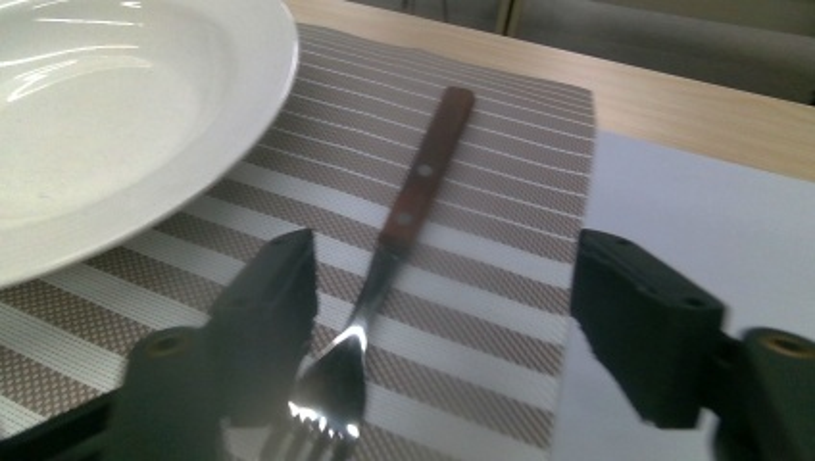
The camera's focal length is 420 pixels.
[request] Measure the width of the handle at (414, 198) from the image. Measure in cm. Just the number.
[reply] 1.3
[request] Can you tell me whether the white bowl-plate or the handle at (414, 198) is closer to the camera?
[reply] handle
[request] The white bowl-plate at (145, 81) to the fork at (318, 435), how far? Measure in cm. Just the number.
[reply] 18.3
